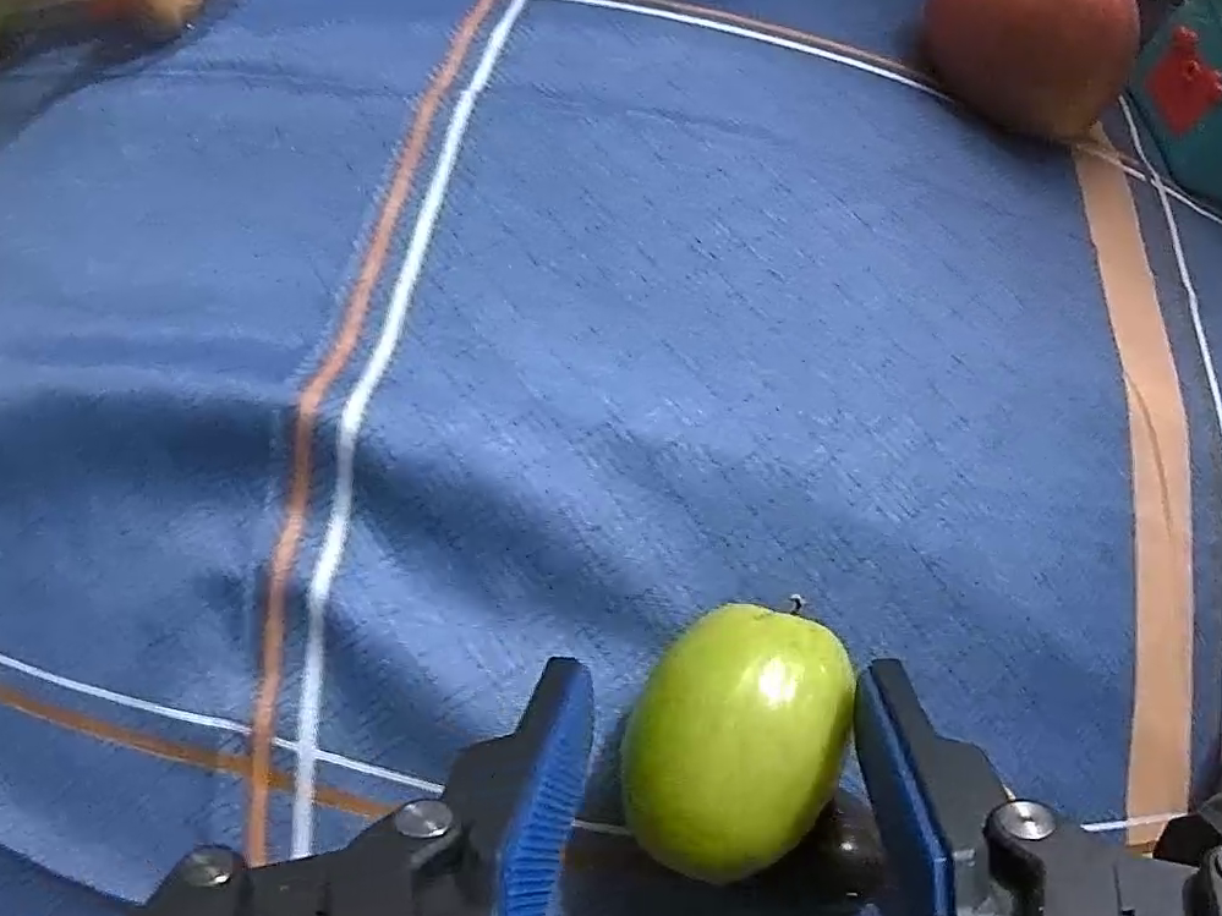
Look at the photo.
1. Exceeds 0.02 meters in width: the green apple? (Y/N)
Y
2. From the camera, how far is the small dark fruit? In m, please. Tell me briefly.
I'd estimate 0.124 meters.
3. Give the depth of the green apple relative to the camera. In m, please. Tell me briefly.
About 0.113 meters.
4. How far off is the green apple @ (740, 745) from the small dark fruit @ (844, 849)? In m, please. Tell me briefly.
It comes to 0.034 meters.
